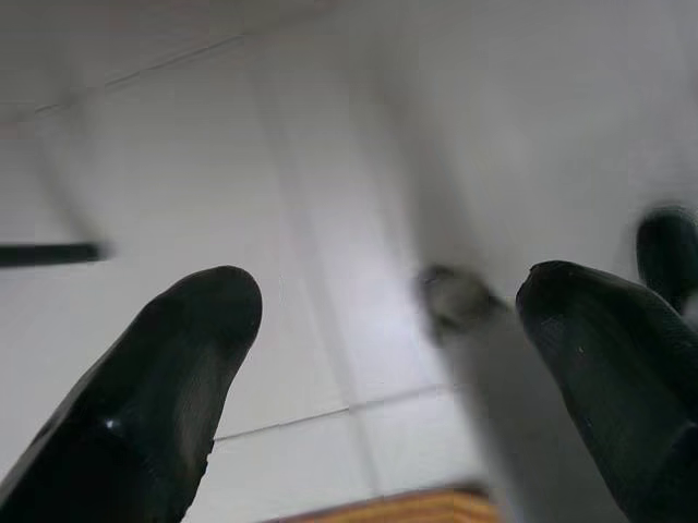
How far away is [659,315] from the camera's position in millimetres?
69

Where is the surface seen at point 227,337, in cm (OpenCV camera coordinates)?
(-2.4, 1.5, 8.3)

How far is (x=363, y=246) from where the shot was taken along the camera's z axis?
619 mm

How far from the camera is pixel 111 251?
0.667 m

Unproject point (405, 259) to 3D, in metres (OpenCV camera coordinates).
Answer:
(0.065, 0.003, 0.618)

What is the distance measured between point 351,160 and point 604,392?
570 mm

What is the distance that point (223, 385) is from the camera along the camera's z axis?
8.3 cm

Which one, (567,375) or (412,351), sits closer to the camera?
(567,375)

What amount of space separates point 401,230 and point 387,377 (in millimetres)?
207

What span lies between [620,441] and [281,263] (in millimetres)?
571

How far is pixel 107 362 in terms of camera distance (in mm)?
63

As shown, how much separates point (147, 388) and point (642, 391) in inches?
2.75

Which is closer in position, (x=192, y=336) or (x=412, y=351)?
(x=192, y=336)

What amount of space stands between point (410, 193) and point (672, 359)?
566 mm

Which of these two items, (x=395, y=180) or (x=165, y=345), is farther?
(x=395, y=180)

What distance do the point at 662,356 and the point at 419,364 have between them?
0.577 metres

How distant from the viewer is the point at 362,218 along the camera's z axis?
2.031 feet

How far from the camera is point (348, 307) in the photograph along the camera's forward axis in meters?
0.622

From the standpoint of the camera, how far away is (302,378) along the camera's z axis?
629mm

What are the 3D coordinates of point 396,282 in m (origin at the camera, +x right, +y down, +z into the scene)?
(0.053, 0.035, 0.619)

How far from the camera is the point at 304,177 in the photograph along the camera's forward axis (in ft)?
2.032
